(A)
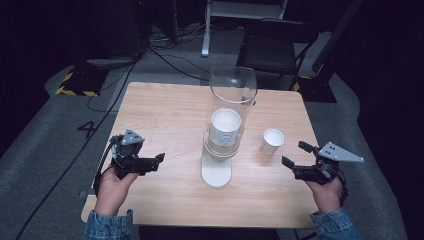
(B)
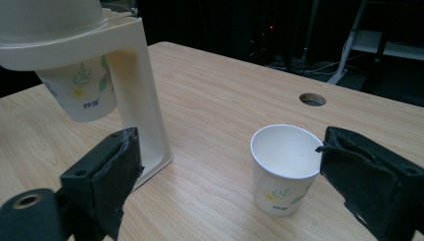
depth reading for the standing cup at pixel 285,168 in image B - 257 mm
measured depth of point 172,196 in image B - 267 mm
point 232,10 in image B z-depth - 1580 mm
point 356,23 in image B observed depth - 1638 mm
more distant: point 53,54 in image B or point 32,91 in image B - Point 32,91 in image B
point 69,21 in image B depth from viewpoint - 164 mm
